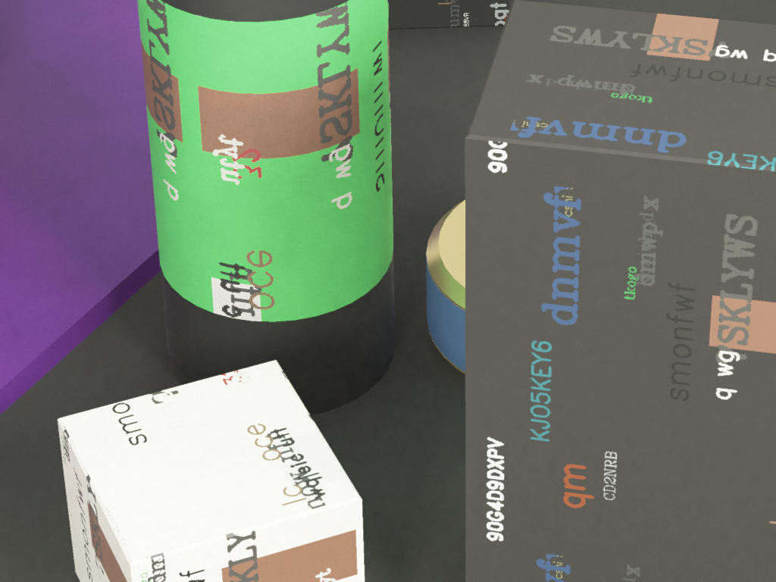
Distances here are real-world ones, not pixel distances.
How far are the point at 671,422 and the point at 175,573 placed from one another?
0.465 feet

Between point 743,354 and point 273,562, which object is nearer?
point 743,354

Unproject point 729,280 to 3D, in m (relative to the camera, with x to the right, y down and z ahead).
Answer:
(0.087, -0.003, 0.704)

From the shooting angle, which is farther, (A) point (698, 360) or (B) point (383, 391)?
(B) point (383, 391)

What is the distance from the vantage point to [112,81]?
3.390ft

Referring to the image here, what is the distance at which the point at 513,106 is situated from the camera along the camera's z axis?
2.312 feet

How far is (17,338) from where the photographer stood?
2.984 feet

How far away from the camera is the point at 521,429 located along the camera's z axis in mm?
749

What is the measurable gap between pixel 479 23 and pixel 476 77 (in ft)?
0.118

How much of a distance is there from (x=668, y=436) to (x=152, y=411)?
0.155 m

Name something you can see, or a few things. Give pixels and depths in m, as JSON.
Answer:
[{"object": "box", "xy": [210, 487], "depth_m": 0.769}]

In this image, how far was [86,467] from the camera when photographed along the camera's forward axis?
0.777 m

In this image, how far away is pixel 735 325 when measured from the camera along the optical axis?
2.336 ft

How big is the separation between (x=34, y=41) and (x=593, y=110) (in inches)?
15.92

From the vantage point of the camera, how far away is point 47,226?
96.0 centimetres

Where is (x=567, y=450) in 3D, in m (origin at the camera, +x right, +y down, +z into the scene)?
(0.049, 0.044, 0.750)

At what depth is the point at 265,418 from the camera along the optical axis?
2.600 feet

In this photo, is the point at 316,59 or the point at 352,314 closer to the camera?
the point at 316,59
